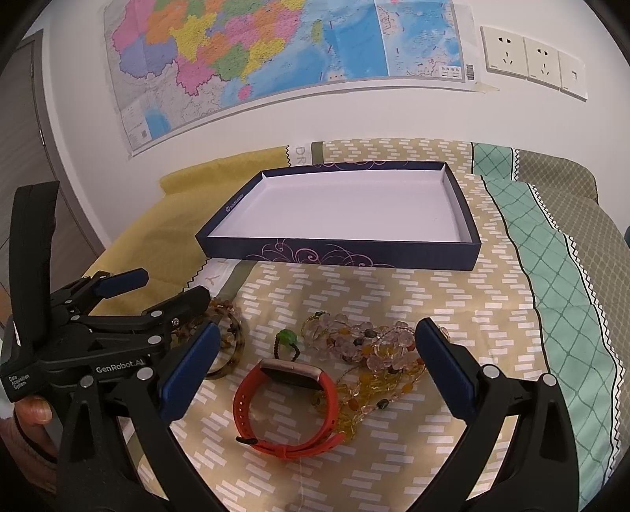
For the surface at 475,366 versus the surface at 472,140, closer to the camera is the surface at 475,366.
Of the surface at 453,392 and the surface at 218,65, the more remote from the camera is the surface at 218,65.
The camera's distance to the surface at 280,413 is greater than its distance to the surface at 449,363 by six centimetres.
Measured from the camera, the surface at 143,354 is nine centimetres away.
